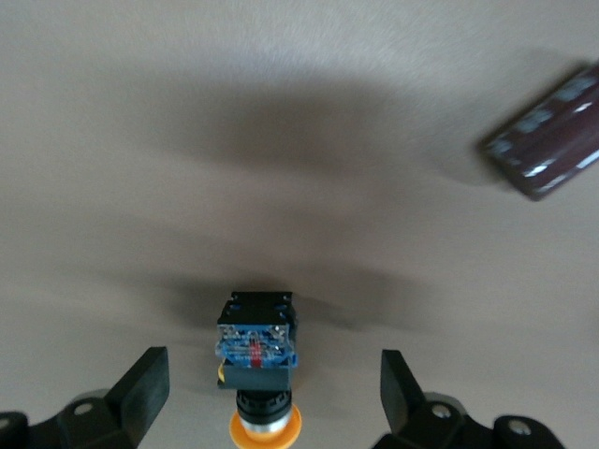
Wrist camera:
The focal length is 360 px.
the dark maroon cylinder depth from viewpoint (centimetres): 13.0
can see the yellow button: true
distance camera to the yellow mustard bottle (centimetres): not in this picture
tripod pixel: not in frame
